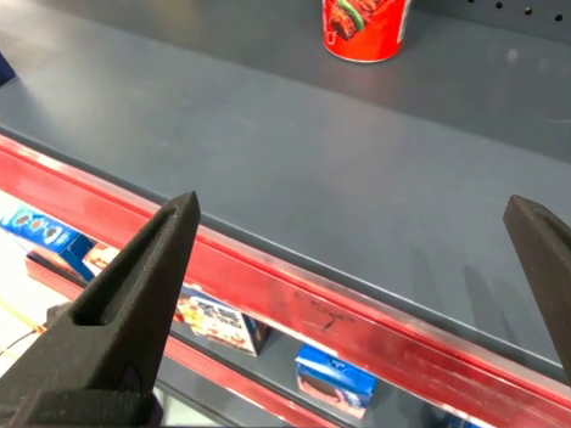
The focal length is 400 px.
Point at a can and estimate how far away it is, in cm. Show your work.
Position in the image: (362, 22)
Endpoints: (324, 31), (403, 31)
Size in pixels = 403 − 324 = 79 px
True size ≈ 5.6 cm
Distance = focal length × true size ÷ size in pixels = 400 × 5.6 ÷ 79 = 28.4 cm
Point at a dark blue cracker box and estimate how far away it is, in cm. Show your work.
Position in the image: (332, 381)
Endpoints: (296, 362), (370, 399)
Size in pixels = √((370 − 296)² + (399 − 362)²) = 83 px
True size ≈ 8.6 cm
Distance = focal length × true size ÷ size in pixels = 400 × 8.6 ÷ 83 = 41.4 cm
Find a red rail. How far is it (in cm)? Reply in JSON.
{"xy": [481, 387], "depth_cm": 17.3}
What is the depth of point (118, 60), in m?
0.28
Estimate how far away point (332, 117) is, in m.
0.25
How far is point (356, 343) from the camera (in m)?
0.19
